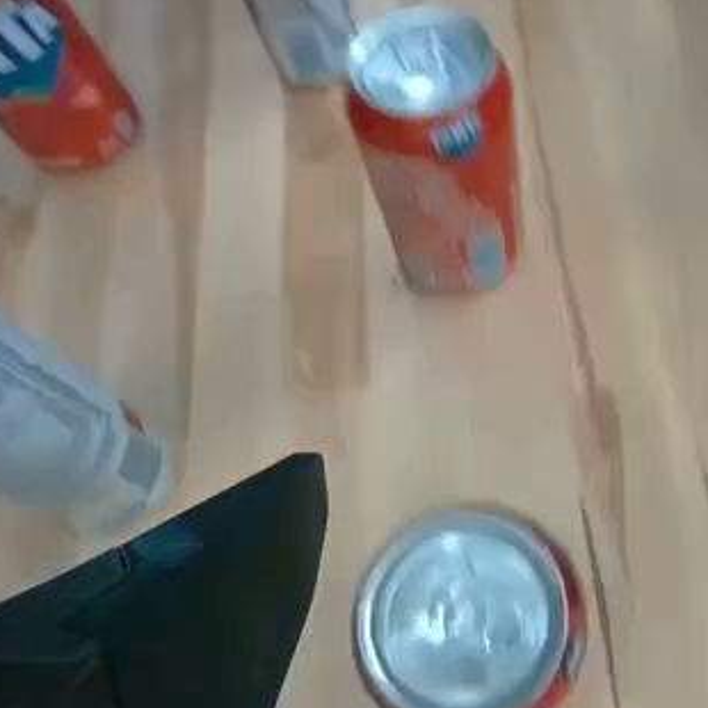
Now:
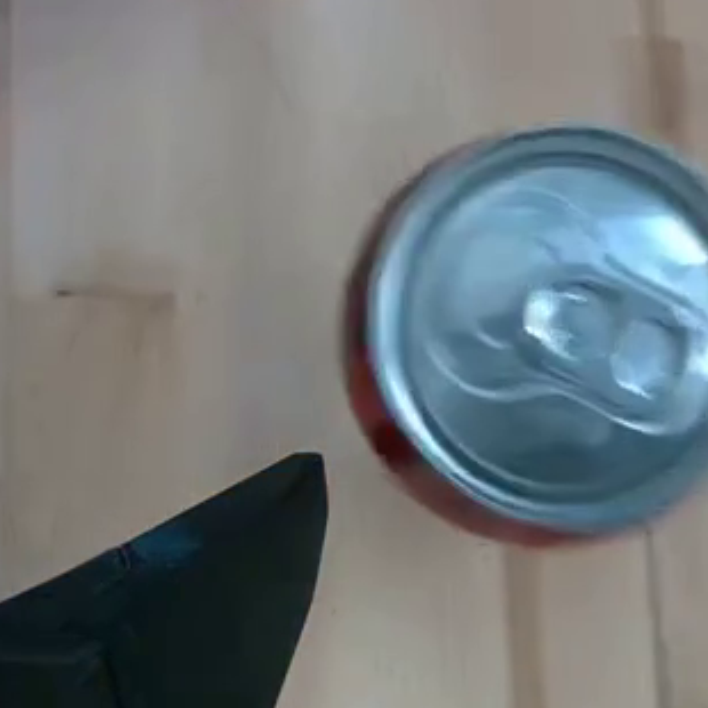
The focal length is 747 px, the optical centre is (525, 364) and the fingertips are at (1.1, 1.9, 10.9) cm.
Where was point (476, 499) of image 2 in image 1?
out of view
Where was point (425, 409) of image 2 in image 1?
[389, 670]
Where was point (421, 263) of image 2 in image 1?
[386, 593]
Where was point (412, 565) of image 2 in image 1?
out of view
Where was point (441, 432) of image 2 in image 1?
[396, 684]
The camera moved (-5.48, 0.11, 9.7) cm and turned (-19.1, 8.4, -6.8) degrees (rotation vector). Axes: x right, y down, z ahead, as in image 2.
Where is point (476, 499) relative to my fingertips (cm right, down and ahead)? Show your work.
Same point in image 1: out of view, so can't triangulate
Depth by eye ≈ 9.6 cm
Right of the camera = (x - centre x) × depth / focal length = (476 - 525) × 9.6 / 747 = -0.6 cm
Down from the camera = (y - centre y) × depth / focal length = (499 - 364) × 9.6 / 747 = 1.7 cm
From the fingertips = (right, down, depth) - fingertips = (-0.6, 1.7, 9.6) - (1.1, 1.9, 10.9) = (-1.7, -0.2, -1.3) cm
Between the fingers? yes
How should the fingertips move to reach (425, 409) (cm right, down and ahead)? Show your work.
Same point in image 1: (389, 670)
Lens distortion: small
Without the rotation = (389, 670) rotated by (19.1, -8.4, 6.8) degrees = (265, 388)
Shift in x = 265 - 425 = -160 px
Pixels from centre = 265 - 525 = -260 px
Depth = (focal length × move right - pixels from centre × move ahead) / shift = (747 × (-5.48) - (-260) × 9.7) / (-160) = (-4093.56 - (-2522)) / (-160) = -1571.56 / (-160) = 9.8 cm
Right of the camera = (x - centre x) × depth / focal length = (425 - 525) × 9.8 / 747 = -1.3 cm
Down from the camera = (y - centre y) × depth / focal length = (409 - 364) × 9.8 / 747 = 0.6 cm
From the fingertips = (right, down, depth) - fingertips = (-1.3, 0.6, 9.8) - (1.1, 1.9, 10.9) = (-2.4, -1.3, -1.1) cm
Between the fingers? maybe
